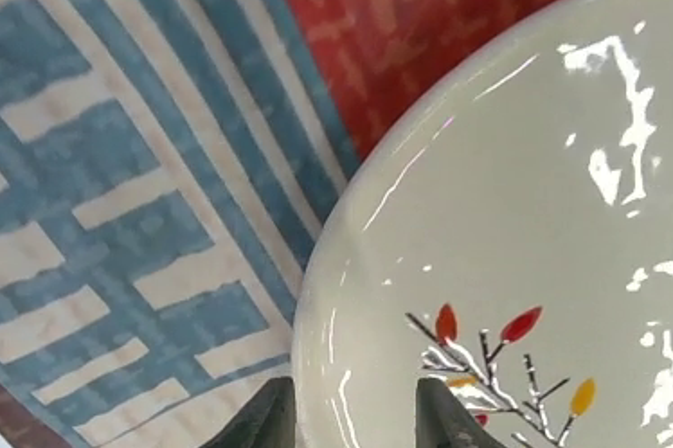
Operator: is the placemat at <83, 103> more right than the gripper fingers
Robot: No.
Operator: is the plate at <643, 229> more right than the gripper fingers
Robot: Yes.
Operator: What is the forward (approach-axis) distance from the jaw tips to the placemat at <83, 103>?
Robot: Close to 4.9 centimetres.
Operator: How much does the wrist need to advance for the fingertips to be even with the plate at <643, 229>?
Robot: Roughly 5.0 centimetres.
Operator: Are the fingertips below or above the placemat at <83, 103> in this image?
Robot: In the image, the fingertips are below the placemat at <83, 103>.
